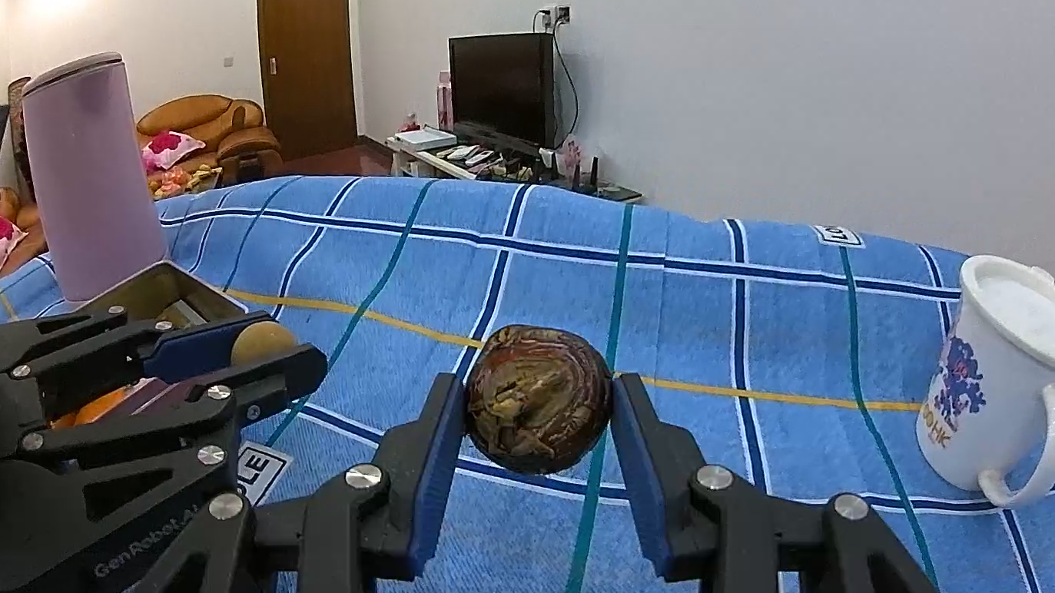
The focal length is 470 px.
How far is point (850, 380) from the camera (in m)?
0.229
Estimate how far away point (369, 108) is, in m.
3.847
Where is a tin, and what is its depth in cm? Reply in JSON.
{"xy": [182, 293], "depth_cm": 29.0}
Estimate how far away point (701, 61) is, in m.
1.231
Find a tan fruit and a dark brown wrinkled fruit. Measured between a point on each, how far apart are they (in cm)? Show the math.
Tan fruit: at (259, 339), depth ~ 14.6 cm
Dark brown wrinkled fruit: at (537, 409), depth ~ 10.8 cm
Gap across the image ~ 9.9 cm
Depth gap = 14.6 - 10.8 = 3.8 cm
Straight-line distance = sqrt(gap across the image**2 + depth gap**2) = sqrt(9.9**2 + 3.8**2) = 10.6 cm
